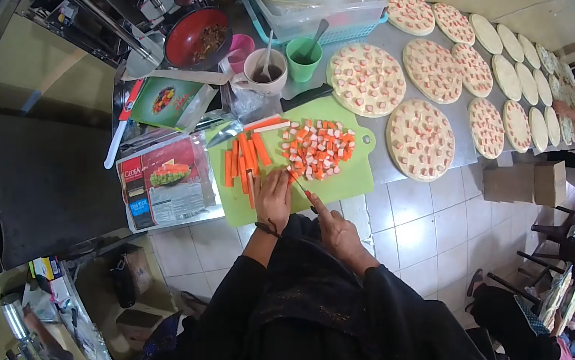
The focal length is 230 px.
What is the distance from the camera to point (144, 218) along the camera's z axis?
480mm

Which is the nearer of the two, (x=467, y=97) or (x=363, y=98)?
(x=363, y=98)

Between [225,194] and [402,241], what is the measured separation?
118.4 cm

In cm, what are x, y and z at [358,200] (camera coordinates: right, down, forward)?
(39.2, 11.3, 122.9)

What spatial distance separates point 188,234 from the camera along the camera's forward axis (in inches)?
49.79

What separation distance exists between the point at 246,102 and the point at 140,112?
0.246 meters

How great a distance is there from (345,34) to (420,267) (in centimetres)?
141.9

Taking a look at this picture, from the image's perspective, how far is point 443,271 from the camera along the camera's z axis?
1230mm

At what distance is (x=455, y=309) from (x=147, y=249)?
7.665 ft

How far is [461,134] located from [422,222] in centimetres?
90.0

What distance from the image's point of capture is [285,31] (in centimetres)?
38.7

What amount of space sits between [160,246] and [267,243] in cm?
114.6

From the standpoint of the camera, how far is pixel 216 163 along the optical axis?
0.513 m

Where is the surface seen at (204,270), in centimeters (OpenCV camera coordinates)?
(-51.9, 55.0, 127.3)

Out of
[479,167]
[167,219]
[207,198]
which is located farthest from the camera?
[479,167]

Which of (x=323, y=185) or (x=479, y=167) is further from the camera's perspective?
(x=479, y=167)

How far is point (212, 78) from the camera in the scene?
41.2 cm

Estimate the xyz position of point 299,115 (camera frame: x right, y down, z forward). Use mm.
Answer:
(25, -145, 500)

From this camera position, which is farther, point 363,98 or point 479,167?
point 479,167

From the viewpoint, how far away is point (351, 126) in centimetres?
50.6

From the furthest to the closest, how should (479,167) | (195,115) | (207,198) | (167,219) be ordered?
(479,167) > (207,198) > (167,219) > (195,115)

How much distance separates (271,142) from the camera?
19.89 inches

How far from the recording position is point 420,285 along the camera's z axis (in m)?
1.238
